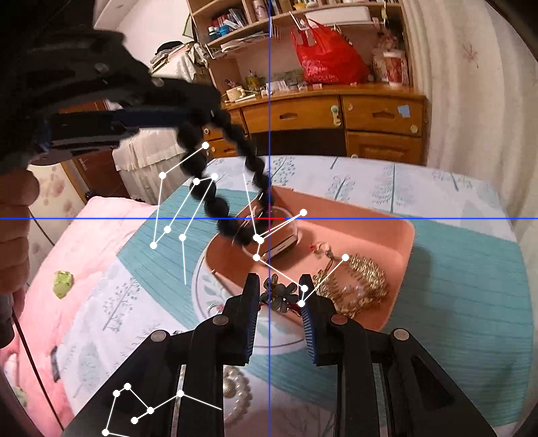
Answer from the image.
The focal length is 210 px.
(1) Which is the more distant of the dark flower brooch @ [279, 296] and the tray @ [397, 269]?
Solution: tray
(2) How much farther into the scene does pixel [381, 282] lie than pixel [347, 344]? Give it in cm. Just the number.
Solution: 10.5
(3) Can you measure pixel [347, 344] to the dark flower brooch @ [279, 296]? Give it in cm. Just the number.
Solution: 6.5
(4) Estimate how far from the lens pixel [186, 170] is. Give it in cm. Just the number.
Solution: 10.2
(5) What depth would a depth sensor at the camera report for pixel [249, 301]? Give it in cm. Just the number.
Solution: 9.1
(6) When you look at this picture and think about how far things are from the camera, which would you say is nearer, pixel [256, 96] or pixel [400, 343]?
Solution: pixel [400, 343]
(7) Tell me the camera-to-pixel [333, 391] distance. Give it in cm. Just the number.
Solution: 12.3
